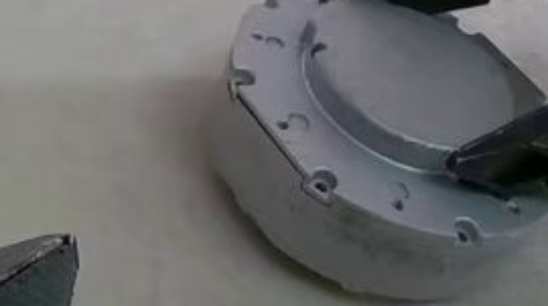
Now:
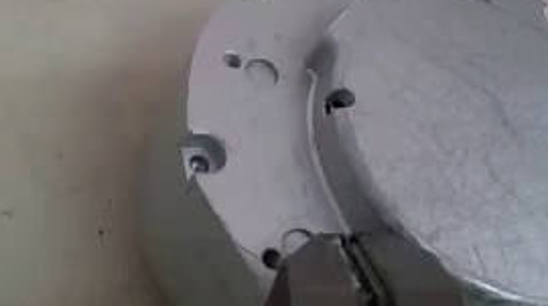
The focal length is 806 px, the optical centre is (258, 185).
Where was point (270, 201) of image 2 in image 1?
[281, 101]
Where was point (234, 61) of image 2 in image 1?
[258, 37]
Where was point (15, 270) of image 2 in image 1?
[136, 176]
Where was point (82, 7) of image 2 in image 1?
[164, 47]
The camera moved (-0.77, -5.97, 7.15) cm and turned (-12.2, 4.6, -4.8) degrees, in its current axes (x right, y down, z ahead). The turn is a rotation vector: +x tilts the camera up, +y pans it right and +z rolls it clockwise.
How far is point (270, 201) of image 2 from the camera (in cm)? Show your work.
Match in image 1: (281, 101)
Lens distortion: small
Corrected for the turn = (281, 101) rotated by (12.2, -4.6, 4.8) degrees = (230, -80)
Disparity in y = -80 - 201 = -281 px
Pixels from centre = -80 - 185 = -265 px
Depth = (focal length * move down - pixels from centre * move ahead) / disparity = (806 * (-5.97) - (-265) * 7.15) / (-281) = (-4811.82 - (-1894.75)) / (-281) = -2917.07 / (-281) = 10.4 cm
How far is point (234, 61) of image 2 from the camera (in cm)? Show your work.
Match in image 1: (258, 37)
Lens distortion: small
Corrected for the turn = (258, 37) rotated by (12.2, -4.6, 4.8) degrees = (212, -153)
Disparity in y = -153 - 61 = -214 px
Pixels from centre = -153 - 185 = -338 px
Depth = (focal length * move down - pixels from centre * move ahead) / disparity = (806 * (-5.97) - (-338) * 7.15) / (-214) = (-4811.82 - (-2416.7)) / (-214) = -2395.12 / (-214) = 11.2 cm
